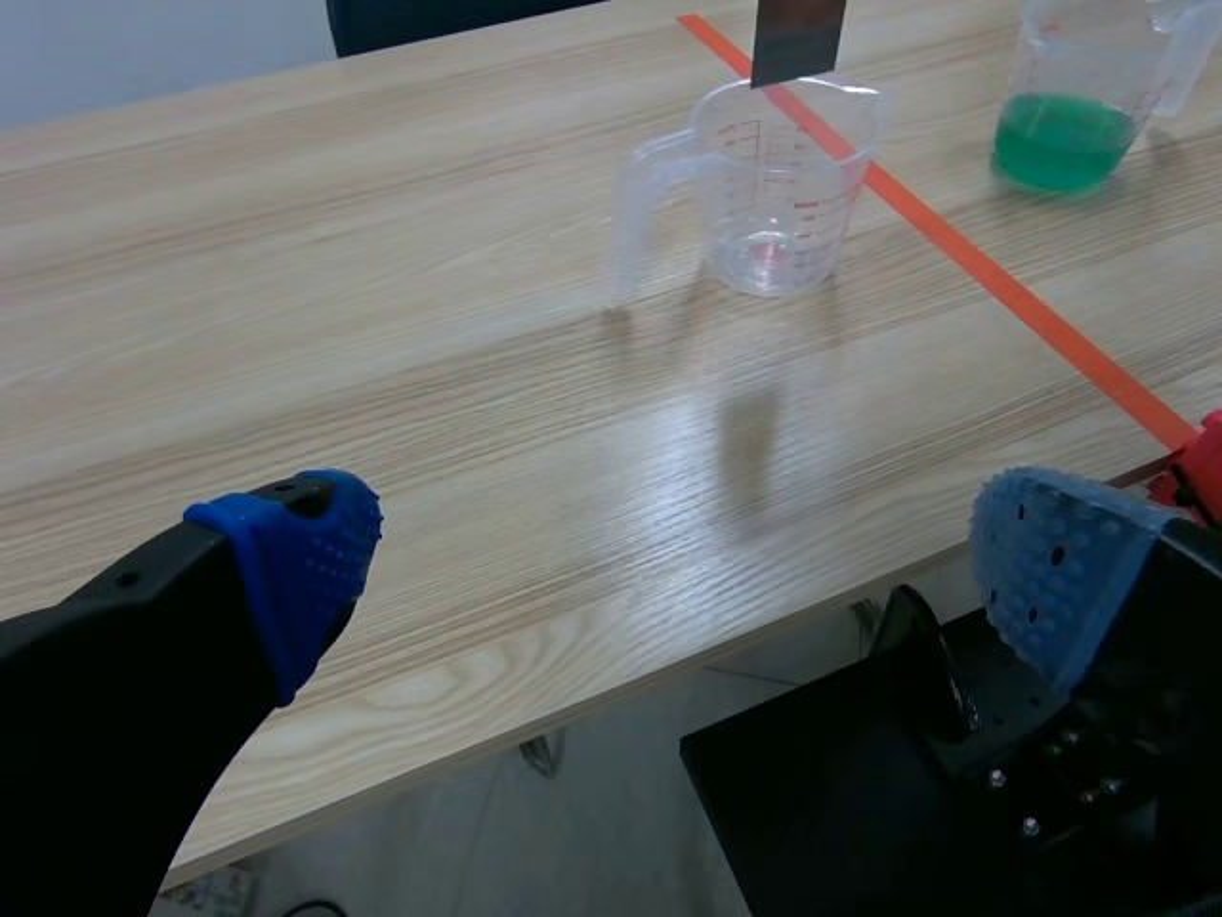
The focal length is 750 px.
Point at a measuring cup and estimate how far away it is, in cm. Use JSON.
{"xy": [778, 195], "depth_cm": 35.1}
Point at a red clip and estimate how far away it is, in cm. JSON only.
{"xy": [1190, 482], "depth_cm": 32.1}
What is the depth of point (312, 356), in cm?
39.8
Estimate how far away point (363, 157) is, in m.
0.52
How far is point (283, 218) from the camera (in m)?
0.48
